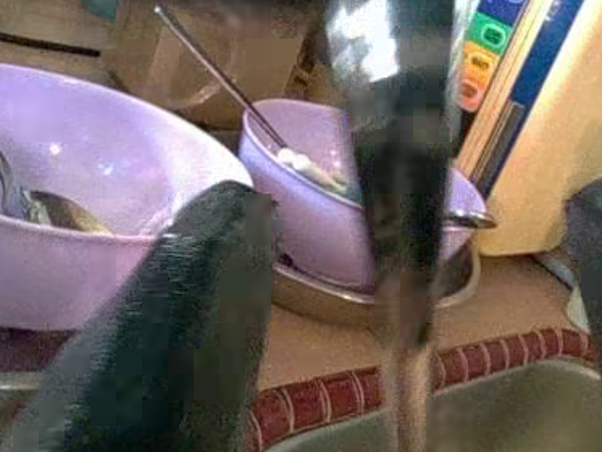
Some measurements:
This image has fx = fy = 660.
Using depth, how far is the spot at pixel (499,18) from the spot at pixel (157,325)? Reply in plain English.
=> ~373 millimetres
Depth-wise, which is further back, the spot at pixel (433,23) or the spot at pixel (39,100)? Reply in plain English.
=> The farther one is the spot at pixel (39,100).
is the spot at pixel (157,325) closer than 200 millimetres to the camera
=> yes
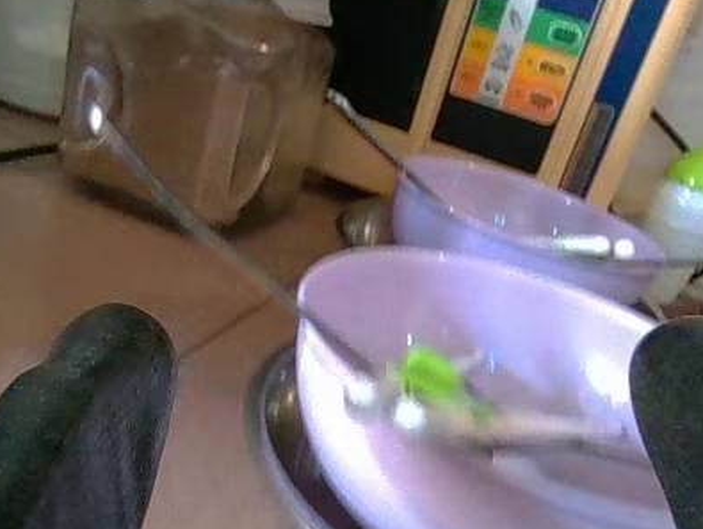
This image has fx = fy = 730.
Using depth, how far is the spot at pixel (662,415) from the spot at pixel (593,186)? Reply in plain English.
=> ~373 millimetres
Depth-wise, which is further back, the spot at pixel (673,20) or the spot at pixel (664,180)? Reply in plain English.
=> The farther one is the spot at pixel (664,180).
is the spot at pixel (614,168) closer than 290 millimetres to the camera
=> no
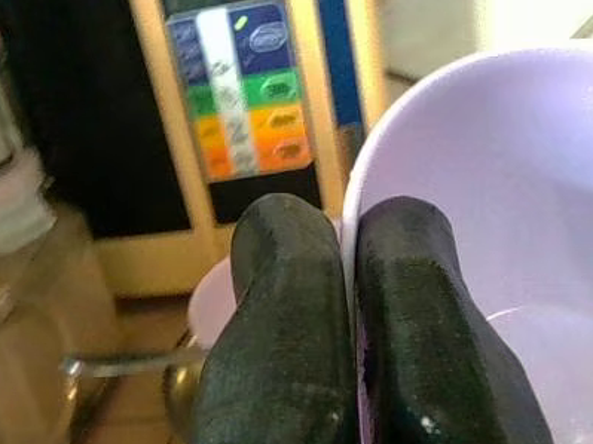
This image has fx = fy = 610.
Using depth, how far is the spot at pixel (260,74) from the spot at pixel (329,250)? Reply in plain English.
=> ~277 millimetres
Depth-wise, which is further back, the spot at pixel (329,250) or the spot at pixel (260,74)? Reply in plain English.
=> The farther one is the spot at pixel (260,74).
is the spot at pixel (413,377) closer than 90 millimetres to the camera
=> yes
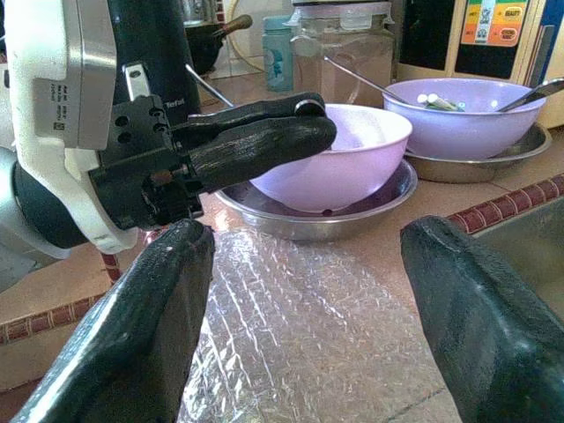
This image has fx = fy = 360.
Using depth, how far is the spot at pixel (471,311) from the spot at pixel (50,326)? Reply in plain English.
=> ~415 millimetres
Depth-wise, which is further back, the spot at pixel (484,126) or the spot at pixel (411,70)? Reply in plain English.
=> The farther one is the spot at pixel (411,70).
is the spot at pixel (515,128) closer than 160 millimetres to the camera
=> no
